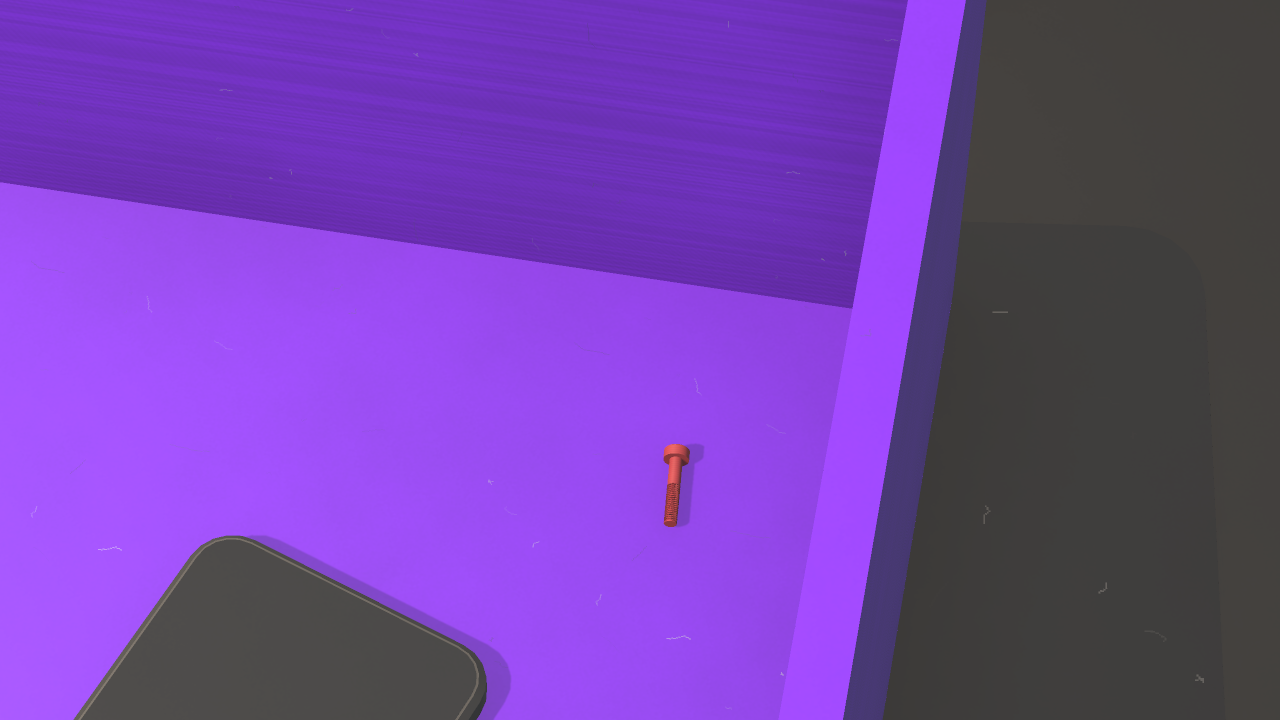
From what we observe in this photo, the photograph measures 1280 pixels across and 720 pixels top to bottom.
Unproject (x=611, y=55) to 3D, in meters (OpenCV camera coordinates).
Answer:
(-0.006, -0.064, 0.884)

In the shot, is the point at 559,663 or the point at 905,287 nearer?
the point at 905,287

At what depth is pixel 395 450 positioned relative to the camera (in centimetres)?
92.9

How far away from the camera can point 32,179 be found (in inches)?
37.96

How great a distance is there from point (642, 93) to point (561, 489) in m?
0.092

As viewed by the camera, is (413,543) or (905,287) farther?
(413,543)

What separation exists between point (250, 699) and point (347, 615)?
28 mm

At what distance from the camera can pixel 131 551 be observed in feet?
3.003

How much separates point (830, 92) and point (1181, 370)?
0.387ft

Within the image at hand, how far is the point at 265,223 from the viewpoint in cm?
96.1

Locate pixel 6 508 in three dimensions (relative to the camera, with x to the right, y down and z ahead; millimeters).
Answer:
(-139, 32, 921)

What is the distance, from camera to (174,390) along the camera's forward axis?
93.7cm

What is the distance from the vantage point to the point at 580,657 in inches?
35.48

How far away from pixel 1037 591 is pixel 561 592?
0.103 metres

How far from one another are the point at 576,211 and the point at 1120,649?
0.506 feet

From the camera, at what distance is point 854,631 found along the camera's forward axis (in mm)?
658

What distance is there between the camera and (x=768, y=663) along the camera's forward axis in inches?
35.45

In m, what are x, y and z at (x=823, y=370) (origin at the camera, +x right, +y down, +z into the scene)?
(0.041, 0.002, 0.940)

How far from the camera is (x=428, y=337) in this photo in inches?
37.20

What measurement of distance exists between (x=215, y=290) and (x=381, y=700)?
0.383ft
